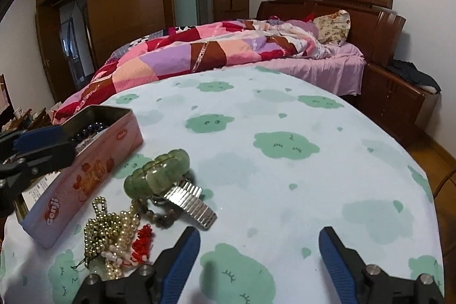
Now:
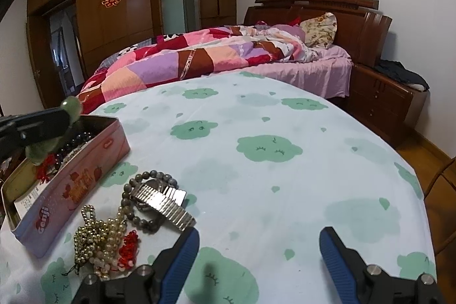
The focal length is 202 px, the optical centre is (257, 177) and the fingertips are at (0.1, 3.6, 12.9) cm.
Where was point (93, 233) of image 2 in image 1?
[105, 225]
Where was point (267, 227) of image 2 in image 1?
[284, 225]
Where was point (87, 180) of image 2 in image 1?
[99, 171]
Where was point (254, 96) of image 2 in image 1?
[270, 92]
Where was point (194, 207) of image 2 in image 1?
[211, 203]
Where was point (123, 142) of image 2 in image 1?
[136, 134]
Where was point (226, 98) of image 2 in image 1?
[242, 92]
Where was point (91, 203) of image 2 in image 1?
[103, 195]
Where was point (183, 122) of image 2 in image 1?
[199, 115]
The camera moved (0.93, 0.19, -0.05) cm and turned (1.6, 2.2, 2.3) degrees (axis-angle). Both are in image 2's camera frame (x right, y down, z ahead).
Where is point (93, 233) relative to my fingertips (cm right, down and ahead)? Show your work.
Same point in image 1: (105, 225)
Lens distortion: too large to triangulate
Depth ~ 12.5 cm
Right of the camera ~ -13.9 cm
Down from the camera ~ 4.7 cm
Offset = (right, down, depth) - fingertips = (-13.9, 4.7, 12.5) - (0.1, 3.6, 12.9) = (-14.0, 1.1, -0.4) cm
Is that point where the fingertips would close? no
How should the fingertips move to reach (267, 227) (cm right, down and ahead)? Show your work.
Same point in image 1: (284, 225)
Lens distortion: too large to triangulate
Depth ~ 14.9 cm
Right of the camera = (x - centre x) * depth / focal length = (267 - 257) * 14.9 / 202 = 0.7 cm
Down from the camera = (y - centre y) * depth / focal length = (227 - 177) * 14.9 / 202 = 3.7 cm
Offset = (right, down, depth) - fingertips = (0.7, 3.7, 14.9) - (0.1, 3.6, 12.9) = (0.6, 0.1, 2.0) cm
Is that point where the fingertips would close? no
